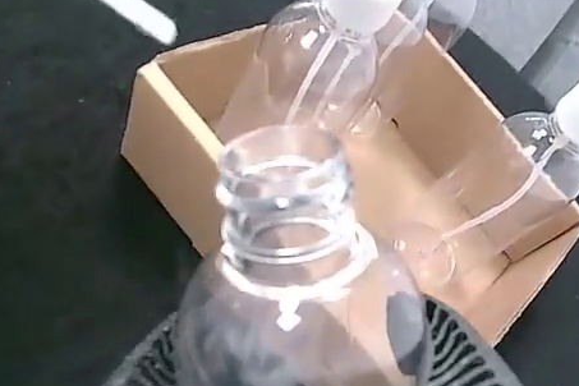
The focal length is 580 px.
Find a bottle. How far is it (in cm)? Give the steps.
Location: (309, 74)
Edge pixels: (281, 11), (377, 60)
Apparent span = sqrt((377 - 281)^2 + (60 - 11)^2) = 108 px
Real span: about 3.6 cm
Depth = focal length * real span / apparent span = 580 * 3.6 / 108 = 19.3 cm
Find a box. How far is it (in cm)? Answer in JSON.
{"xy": [393, 166], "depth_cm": 31.3}
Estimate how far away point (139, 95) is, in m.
0.211
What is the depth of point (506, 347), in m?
0.289
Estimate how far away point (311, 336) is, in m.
0.099
